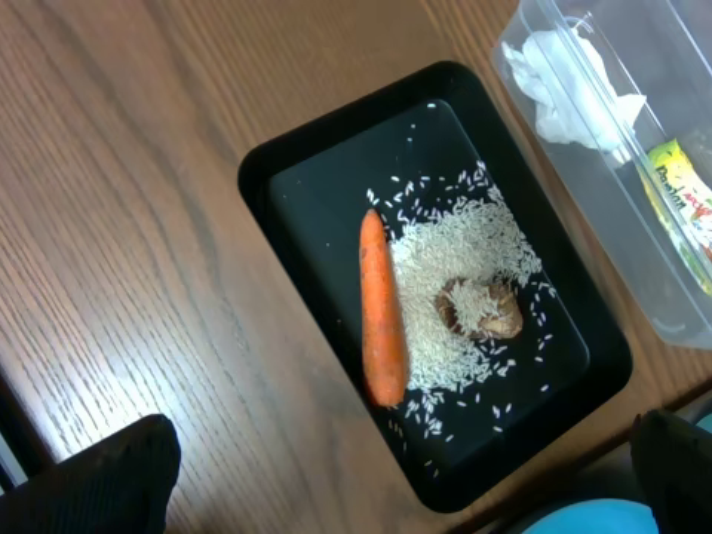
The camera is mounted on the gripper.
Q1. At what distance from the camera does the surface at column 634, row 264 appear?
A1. 35.4cm.

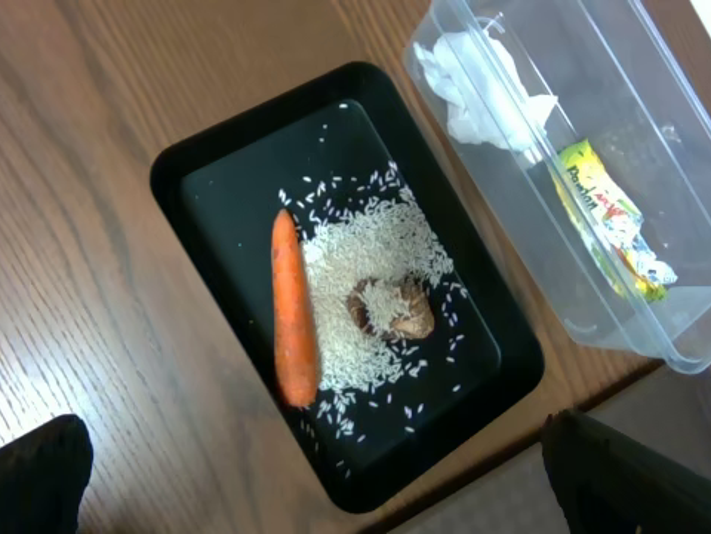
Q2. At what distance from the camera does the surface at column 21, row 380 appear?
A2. 29.4cm.

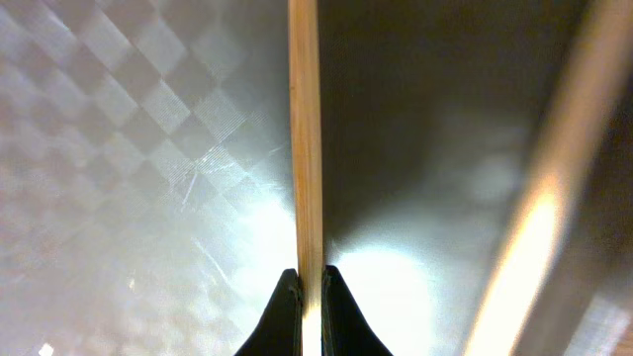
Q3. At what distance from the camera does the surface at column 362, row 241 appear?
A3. 11.1cm.

